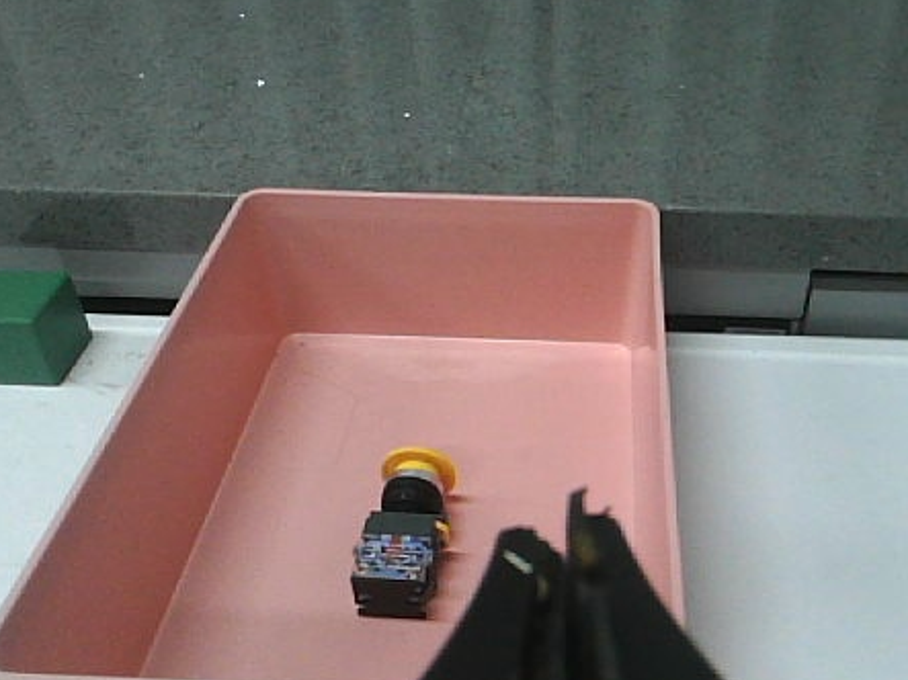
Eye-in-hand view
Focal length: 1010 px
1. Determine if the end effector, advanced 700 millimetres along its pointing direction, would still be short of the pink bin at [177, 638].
No
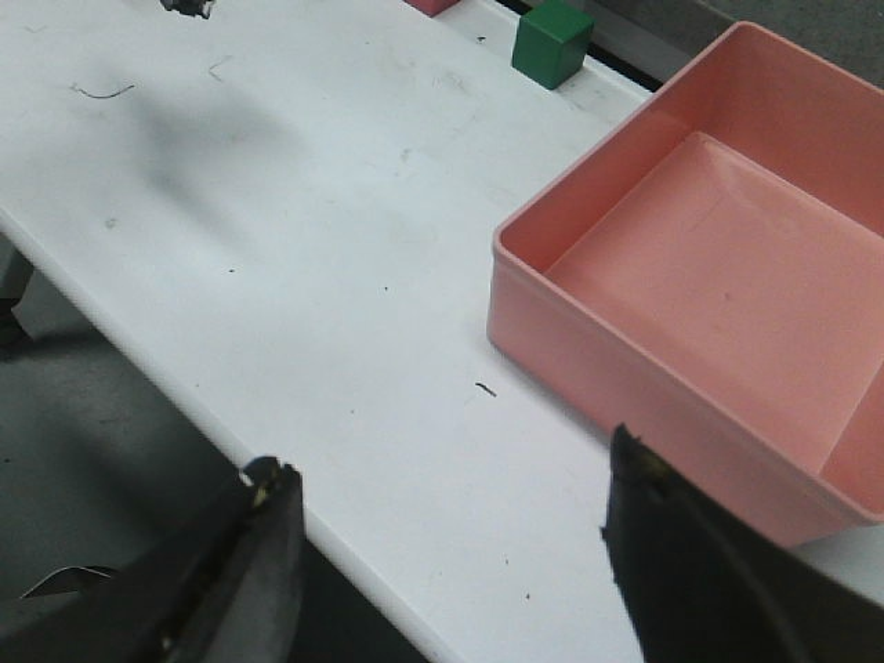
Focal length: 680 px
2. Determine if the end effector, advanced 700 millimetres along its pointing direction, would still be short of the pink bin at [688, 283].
No
